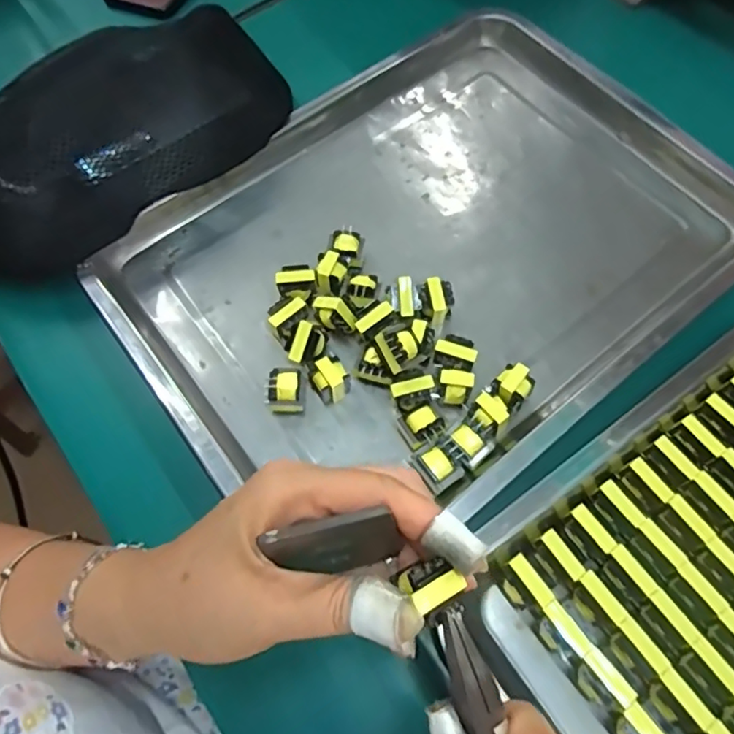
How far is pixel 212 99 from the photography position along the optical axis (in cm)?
38.4

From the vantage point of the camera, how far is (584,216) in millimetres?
394

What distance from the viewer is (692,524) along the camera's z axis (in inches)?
11.33

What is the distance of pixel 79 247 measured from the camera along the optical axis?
0.359 m

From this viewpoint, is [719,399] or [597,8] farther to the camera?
[597,8]

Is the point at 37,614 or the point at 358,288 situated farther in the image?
the point at 358,288

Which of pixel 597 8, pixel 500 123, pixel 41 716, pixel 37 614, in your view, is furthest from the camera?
pixel 597 8

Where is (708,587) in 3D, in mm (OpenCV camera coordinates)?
(161, 103, 276)

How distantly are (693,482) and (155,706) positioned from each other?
319 mm

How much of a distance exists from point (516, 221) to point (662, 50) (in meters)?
0.276

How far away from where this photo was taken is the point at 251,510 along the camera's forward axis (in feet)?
0.715

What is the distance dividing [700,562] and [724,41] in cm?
47.2

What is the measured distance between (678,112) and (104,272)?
1.727ft

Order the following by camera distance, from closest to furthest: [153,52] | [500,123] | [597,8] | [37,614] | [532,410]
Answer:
[37,614]
[532,410]
[153,52]
[500,123]
[597,8]

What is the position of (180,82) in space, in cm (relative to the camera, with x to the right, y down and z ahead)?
(-12.7, -19.5, 38.2)

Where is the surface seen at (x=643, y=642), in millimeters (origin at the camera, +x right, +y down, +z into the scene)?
(124, 123, 265)

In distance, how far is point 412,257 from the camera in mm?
385

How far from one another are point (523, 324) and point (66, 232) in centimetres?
29.2

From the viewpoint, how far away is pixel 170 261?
38.8cm

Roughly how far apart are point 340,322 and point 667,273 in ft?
0.723

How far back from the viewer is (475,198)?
0.409 m

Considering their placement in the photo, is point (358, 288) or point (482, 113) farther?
point (482, 113)

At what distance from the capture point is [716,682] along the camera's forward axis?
26.0 centimetres
